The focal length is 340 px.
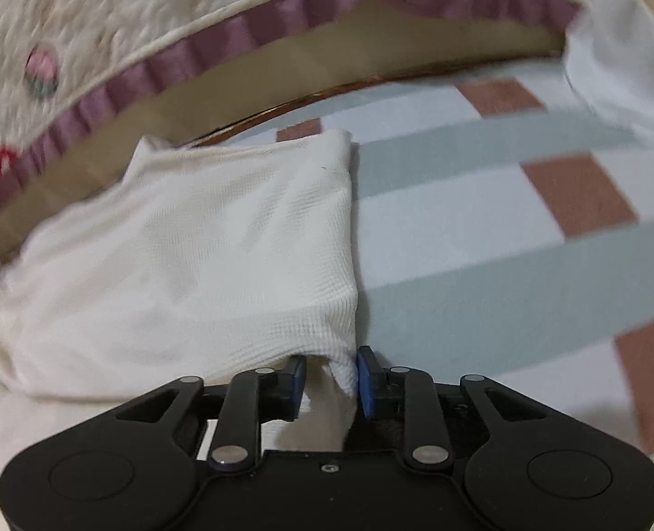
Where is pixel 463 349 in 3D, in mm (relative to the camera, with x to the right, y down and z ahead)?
(67, 41, 155)

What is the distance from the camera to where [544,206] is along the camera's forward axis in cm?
18.3

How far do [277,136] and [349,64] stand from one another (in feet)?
0.390

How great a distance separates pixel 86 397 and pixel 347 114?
12.59 inches

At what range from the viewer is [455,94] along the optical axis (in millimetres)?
279

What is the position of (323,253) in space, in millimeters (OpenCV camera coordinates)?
(-2, -7, 199)

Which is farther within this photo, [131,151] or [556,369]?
[131,151]

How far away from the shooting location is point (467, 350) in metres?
0.153

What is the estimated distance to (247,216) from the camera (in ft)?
0.790

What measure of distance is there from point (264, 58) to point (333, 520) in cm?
38.2

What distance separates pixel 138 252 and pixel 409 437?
262 millimetres

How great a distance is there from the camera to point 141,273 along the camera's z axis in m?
0.237

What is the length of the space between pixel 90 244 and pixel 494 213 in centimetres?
36.0

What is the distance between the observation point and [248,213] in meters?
0.243

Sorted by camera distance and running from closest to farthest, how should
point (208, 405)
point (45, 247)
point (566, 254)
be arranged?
point (208, 405) < point (566, 254) < point (45, 247)

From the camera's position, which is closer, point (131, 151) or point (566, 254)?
point (566, 254)

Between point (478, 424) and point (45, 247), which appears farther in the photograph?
point (45, 247)

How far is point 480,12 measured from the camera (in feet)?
0.832

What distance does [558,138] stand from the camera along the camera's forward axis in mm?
211

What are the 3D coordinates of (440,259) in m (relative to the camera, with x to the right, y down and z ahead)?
(0.065, -0.004, 0.187)

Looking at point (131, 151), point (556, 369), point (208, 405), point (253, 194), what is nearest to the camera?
point (208, 405)

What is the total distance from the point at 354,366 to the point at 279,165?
0.184m

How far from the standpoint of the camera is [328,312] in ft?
0.520
